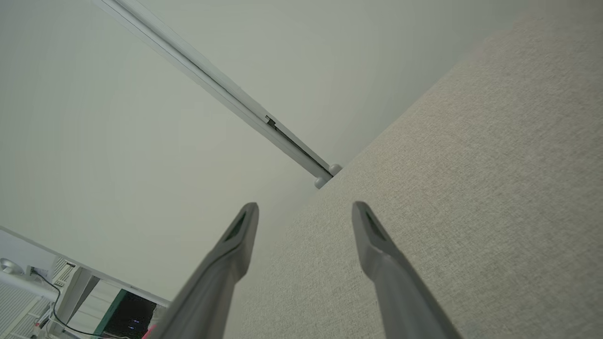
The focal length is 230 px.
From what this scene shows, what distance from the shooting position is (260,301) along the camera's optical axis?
354 mm

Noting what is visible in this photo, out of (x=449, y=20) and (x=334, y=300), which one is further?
(x=449, y=20)

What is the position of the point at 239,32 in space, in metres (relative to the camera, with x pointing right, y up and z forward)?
(-0.155, 0.396, 0.584)

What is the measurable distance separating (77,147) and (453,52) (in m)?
1.17

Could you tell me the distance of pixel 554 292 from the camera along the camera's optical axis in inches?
4.96

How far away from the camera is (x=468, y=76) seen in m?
0.31

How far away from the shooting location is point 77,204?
2.730 feet

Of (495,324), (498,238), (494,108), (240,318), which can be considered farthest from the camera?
(240,318)

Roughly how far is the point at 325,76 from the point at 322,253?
0.52 metres

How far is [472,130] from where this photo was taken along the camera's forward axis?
0.24 m

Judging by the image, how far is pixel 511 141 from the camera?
0.20 meters

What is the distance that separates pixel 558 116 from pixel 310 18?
56.7 centimetres

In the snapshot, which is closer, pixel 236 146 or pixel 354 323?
pixel 354 323

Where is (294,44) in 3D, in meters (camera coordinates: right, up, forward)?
(-0.017, 0.374, 0.601)

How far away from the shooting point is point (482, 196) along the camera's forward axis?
0.19m

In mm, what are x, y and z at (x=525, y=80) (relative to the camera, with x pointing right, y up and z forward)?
(234, 112, 230)

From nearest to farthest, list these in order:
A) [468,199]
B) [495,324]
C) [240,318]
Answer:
[495,324] → [468,199] → [240,318]

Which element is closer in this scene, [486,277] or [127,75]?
[486,277]

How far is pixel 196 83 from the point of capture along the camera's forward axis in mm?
647

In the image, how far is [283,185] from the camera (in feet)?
2.69

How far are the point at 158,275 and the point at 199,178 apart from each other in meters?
0.57

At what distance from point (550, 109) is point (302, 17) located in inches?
22.16

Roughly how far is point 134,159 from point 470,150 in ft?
2.92
